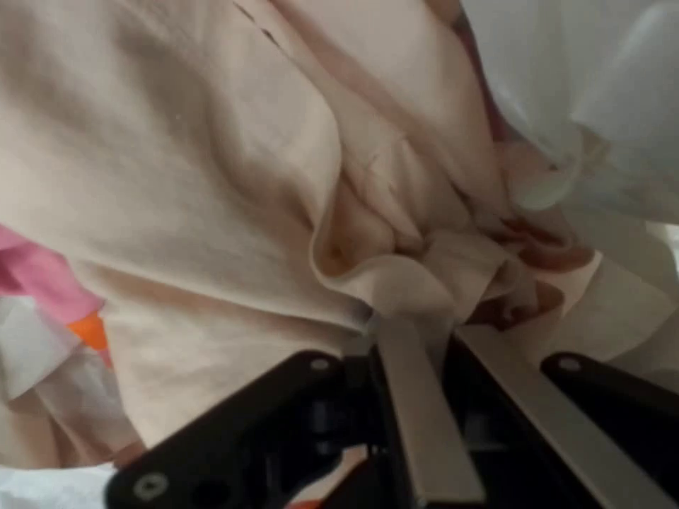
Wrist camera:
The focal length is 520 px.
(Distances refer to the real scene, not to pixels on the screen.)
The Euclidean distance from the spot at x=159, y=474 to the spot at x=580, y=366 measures 9.4 centimetres.
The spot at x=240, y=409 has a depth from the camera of 9.9 centimetres.
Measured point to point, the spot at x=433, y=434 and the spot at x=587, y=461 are 2.4 centimetres apart.
